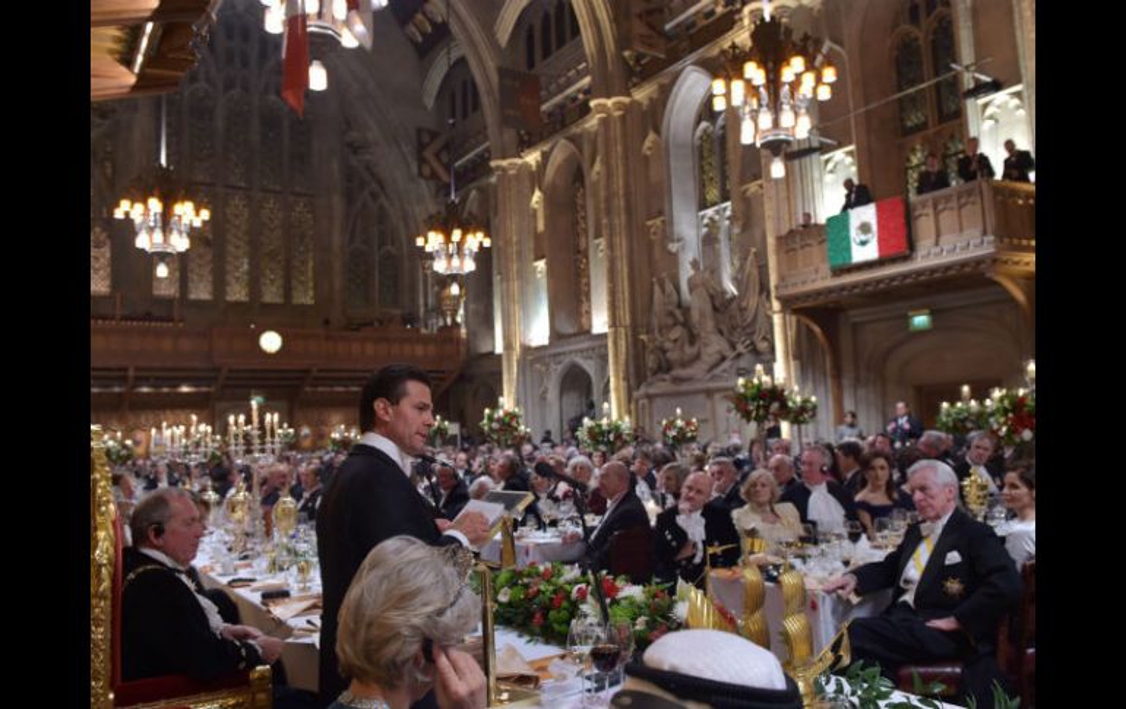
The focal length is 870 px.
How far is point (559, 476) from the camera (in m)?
3.065
